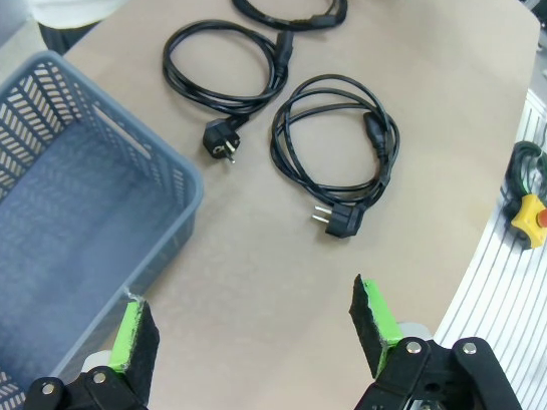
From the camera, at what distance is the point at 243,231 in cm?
38.9

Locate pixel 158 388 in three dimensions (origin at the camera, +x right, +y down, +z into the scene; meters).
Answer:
(-0.119, 0.191, 0.332)

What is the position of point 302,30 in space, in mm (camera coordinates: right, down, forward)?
(42, -241, 464)

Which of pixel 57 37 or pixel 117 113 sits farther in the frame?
pixel 57 37

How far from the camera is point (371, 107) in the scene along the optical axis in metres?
0.443

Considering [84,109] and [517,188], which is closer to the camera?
[84,109]

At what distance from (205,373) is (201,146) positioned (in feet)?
0.816

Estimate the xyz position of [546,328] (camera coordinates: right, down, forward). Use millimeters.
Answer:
(569, 253, 573)

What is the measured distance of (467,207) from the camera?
17.43 inches

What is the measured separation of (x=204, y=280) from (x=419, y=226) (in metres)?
0.262

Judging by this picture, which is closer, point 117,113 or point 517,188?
point 117,113

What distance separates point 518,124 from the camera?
0.504m

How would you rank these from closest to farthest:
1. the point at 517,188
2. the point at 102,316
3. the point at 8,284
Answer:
1. the point at 102,316
2. the point at 8,284
3. the point at 517,188

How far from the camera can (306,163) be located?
0.421 metres

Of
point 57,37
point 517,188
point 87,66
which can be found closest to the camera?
point 87,66

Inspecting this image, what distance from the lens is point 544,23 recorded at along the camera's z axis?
1536mm

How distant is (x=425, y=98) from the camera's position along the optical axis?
0.477 m

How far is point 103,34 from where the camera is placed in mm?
427

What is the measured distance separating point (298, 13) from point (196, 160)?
0.898 ft

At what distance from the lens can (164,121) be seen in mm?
407

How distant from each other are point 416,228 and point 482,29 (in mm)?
441

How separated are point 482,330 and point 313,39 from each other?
0.559m

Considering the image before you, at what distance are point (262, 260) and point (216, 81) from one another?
22.5 centimetres
